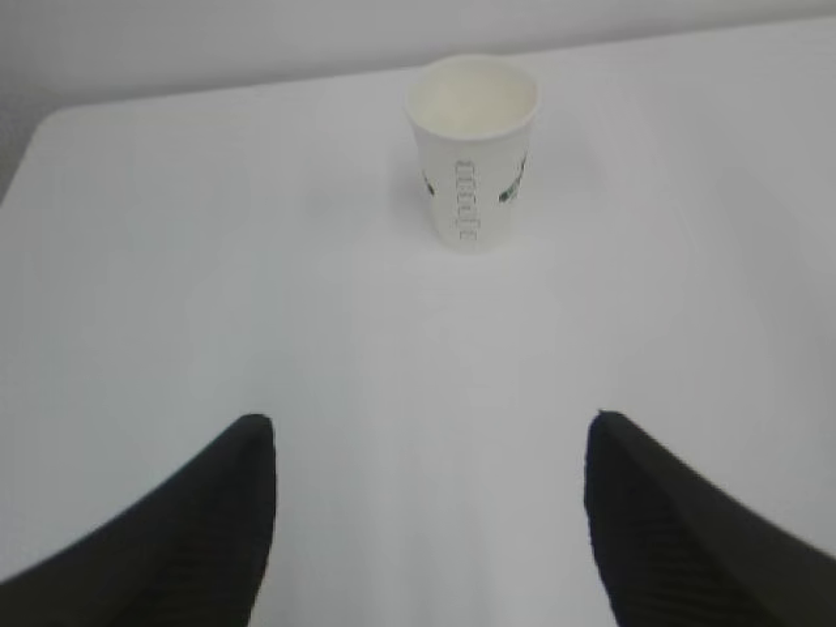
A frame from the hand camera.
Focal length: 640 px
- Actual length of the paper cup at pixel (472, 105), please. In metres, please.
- 0.131m
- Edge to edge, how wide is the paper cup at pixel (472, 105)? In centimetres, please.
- 7.3cm
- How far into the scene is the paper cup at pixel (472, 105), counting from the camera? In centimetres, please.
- 45.8cm
